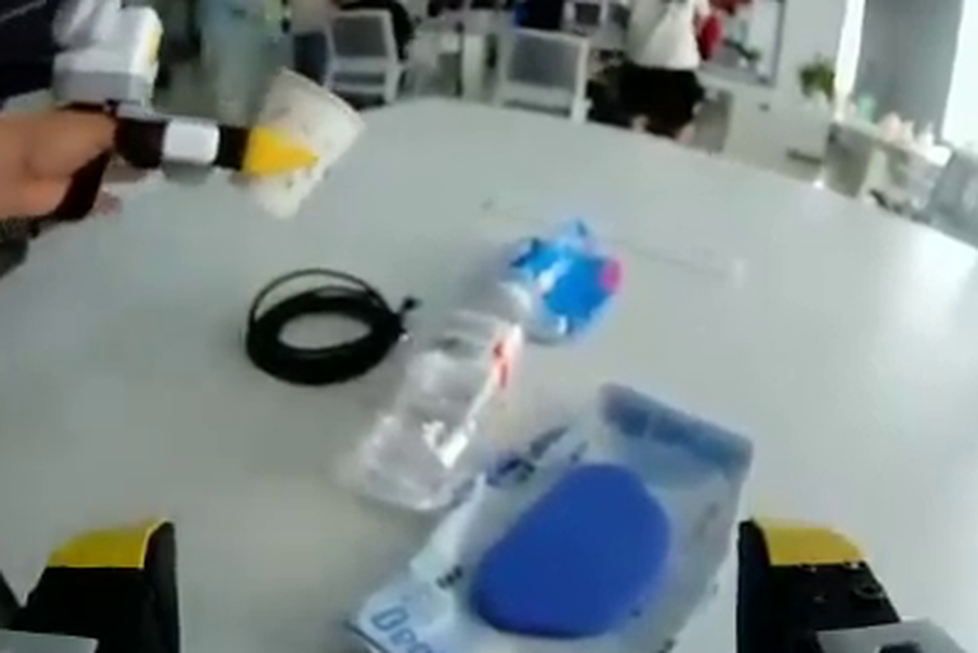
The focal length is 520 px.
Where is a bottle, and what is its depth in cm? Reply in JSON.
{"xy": [414, 461], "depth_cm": 24.7}
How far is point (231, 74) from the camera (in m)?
3.628
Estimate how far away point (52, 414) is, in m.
0.272
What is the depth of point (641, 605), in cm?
18.6
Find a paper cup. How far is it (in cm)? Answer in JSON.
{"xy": [304, 111], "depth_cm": 30.6}
